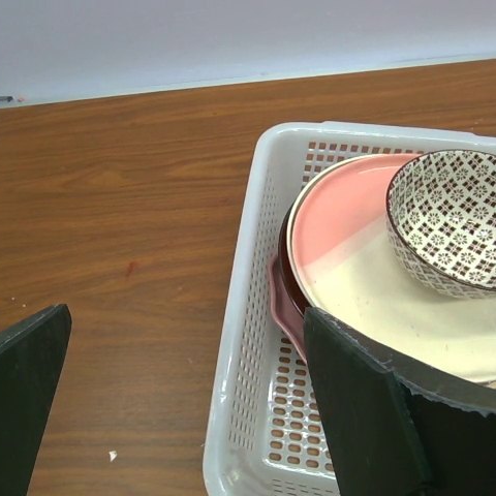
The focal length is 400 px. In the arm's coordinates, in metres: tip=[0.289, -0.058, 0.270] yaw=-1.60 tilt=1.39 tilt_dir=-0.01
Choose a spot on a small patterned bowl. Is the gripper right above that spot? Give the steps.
Small patterned bowl: pixel (459, 204)
Where the gripper would land: (213, 401)
Error right in the image: about 0.193 m
Error up in the image: about 0.135 m
Image right, in the arm's axes = (cos(yaw), sin(yaw)) = (cos(-1.60), sin(-1.60)) = (-0.029, -1.000)
Image up, in the arm's axes = (-sin(yaw), cos(yaw)) = (1.000, -0.029)
Move = error right * image right + error up * image up = 0.193 * (-0.029, -1.000) + 0.135 * (1.000, -0.029) = (0.129, -0.197) m
Goal = tip + move = (0.289, -0.058) + (0.129, -0.197) = (0.418, -0.255) m
Length of the move = sqrt(0.129^2 + (-0.197)^2) = 0.235 m
Lined up (within 0.02 m)? 0.235 >= 0.02, so no
